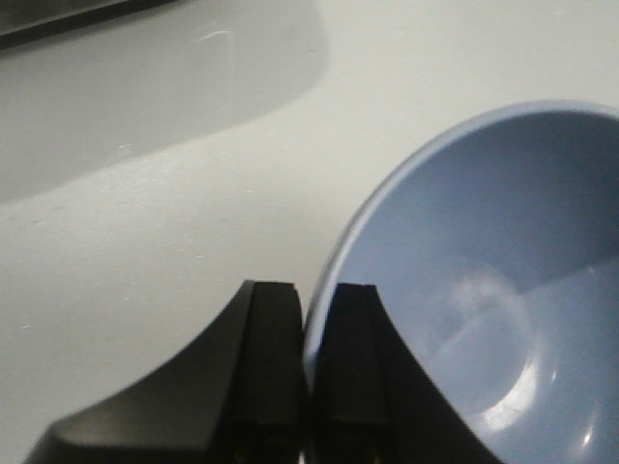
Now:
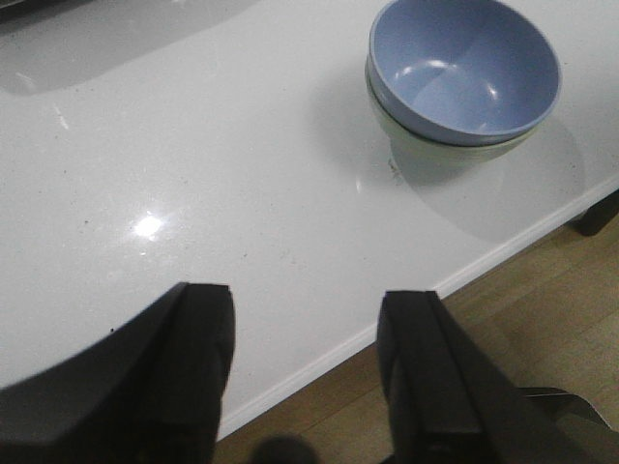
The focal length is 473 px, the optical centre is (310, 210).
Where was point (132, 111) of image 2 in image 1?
[79, 269]
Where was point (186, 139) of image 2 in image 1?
[154, 334]
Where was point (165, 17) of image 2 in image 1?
[144, 100]
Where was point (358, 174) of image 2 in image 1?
hidden
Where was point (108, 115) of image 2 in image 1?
[41, 271]
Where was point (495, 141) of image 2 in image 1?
out of view
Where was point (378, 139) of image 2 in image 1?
hidden
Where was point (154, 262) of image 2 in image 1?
out of view
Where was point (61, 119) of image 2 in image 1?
out of view
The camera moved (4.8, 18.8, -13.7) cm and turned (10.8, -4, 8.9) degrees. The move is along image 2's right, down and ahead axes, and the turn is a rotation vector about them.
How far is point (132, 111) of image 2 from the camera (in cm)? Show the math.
Same point in image 1: (79, 269)
Lens distortion: small
Corrected for the turn = (79, 269) rotated by (-10.8, 4, -8.9) degrees = (127, 393)
Shift in y = 393 − 111 = 282 px
Pixels from centre = 393 − 210 = 183 px
Depth = (focal length × move down − pixels from centre × move ahead) ÷ shift = (473 × 18.8 − 183 × (-13.7)) ÷ 282 = (8892.4 − (-2507.1)) ÷ 282 = 11399.5 ÷ 282 = 40.4 cm
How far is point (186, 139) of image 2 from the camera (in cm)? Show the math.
Same point in image 1: (154, 334)
Lens distortion: small
Corrected for the turn = (154, 334) rotated by (-10.8, 4, -8.9) degrees = (209, 454)
Shift in y = 454 − 139 = 315 px
Pixels from centre = 454 − 210 = 244 px
Depth = (focal length × move down − pixels from centre × move ahead) ÷ shift = (473 × 18.8 − 244 × (-13.7)) ÷ 315 = (8892.4 − (-3342.8)) ÷ 315 = 12235.2 ÷ 315 = 38.8 cm
